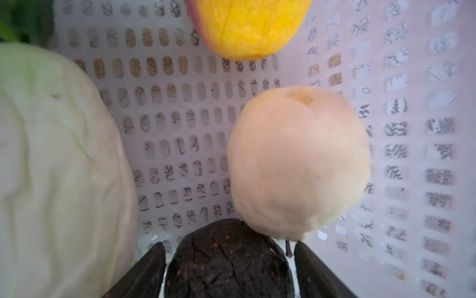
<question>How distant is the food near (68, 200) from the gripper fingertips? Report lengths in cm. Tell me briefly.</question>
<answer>The food near (68, 200) is located 7.6 cm from the end effector's fingertips.</answer>
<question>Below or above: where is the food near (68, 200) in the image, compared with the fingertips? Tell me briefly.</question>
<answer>The food near (68, 200) appears above the fingertips in the image.</answer>
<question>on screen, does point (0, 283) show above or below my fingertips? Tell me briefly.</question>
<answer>Point (0, 283) appears below the fingertips in the photo.</answer>
